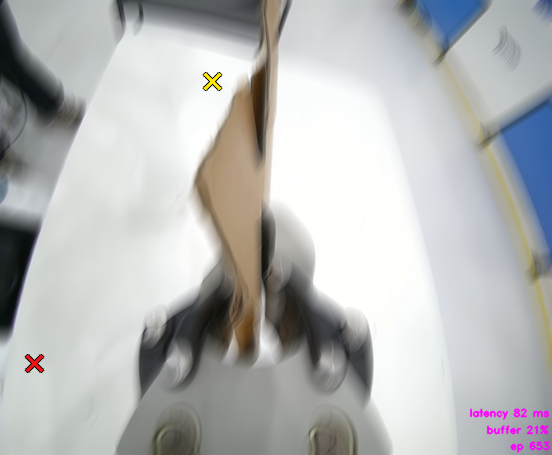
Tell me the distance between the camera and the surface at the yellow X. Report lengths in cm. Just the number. 37.6
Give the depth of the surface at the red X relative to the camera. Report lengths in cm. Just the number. 20.2
